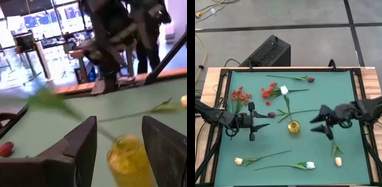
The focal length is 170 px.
**Question:** Need to align with the yellow vase at (128, 156): what's my horizontal and vertical correction? Report lengths in inches. A rough figure will do.
**Answer:** Right by 1 inch, down by 5 inches

**Question:** Determine the axial distance between the fingertips and the yellow vase at (128, 156). Report lengths in inches. A rough figure will do.
**Answer:** 5 inches

